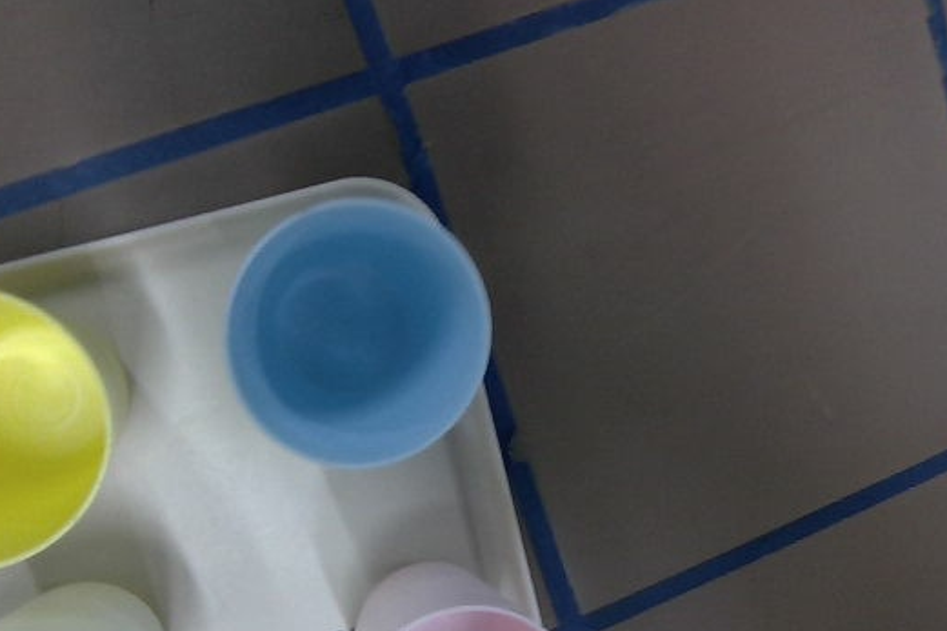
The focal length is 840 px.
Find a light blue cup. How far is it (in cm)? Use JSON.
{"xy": [357, 330], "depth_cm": 32.4}
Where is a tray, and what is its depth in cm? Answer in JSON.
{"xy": [257, 548], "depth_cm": 32.6}
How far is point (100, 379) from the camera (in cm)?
23.2
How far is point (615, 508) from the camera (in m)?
0.360
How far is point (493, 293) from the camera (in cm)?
34.0
